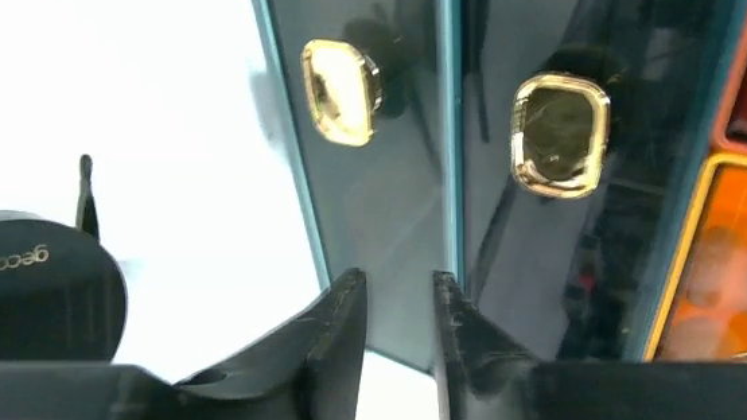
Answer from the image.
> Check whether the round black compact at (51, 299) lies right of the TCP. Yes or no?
No
